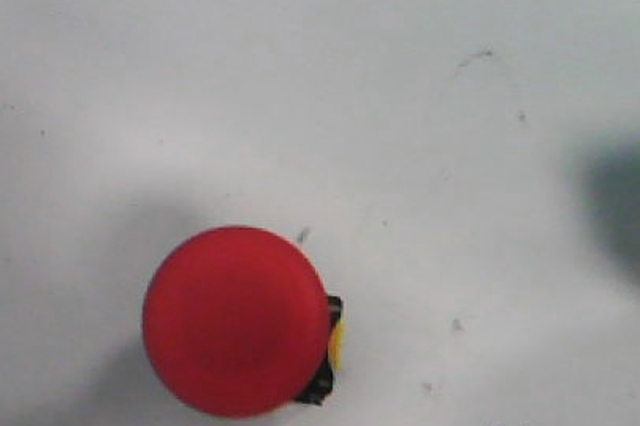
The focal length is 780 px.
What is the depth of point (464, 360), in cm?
23.2
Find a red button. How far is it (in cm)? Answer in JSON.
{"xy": [236, 323], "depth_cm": 15.6}
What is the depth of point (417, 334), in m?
0.23
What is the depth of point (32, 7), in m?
0.26
